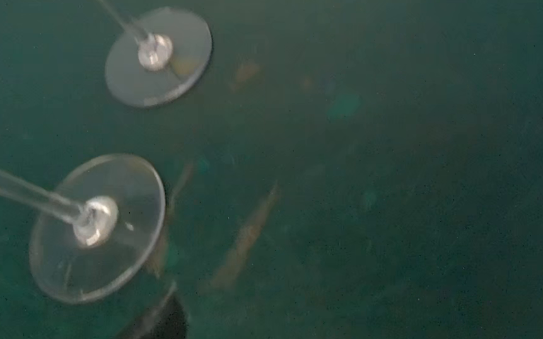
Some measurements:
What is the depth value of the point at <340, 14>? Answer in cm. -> It's roughly 27.1cm from the lens.
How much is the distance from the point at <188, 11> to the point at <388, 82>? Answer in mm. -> Roughly 154mm in a straight line.
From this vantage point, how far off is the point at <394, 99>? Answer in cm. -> I'd say 24.0cm.
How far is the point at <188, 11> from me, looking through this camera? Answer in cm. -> Estimated at 30.8cm.
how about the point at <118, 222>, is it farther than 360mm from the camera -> Nope
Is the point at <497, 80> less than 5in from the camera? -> Nope
